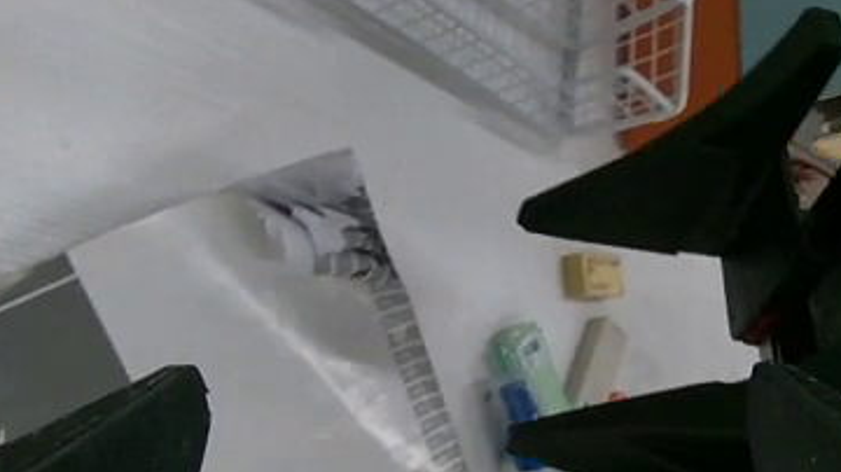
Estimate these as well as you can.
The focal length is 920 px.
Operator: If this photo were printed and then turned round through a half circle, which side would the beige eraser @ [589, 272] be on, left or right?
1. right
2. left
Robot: 2
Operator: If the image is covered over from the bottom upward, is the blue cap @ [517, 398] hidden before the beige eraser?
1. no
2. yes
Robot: 2
